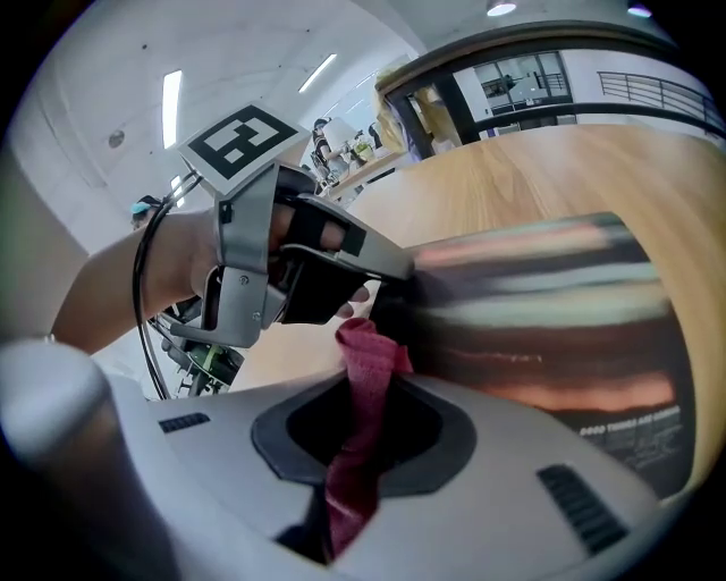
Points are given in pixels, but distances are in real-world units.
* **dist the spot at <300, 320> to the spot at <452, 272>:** 0.138 m
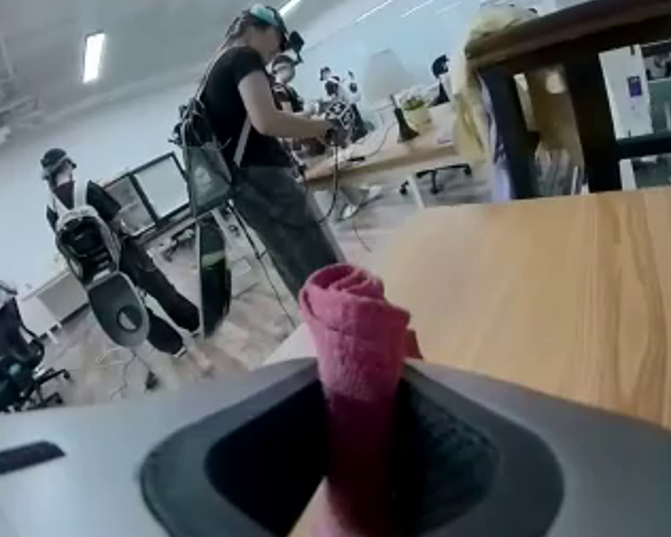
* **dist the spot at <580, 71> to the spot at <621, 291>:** 0.359 m
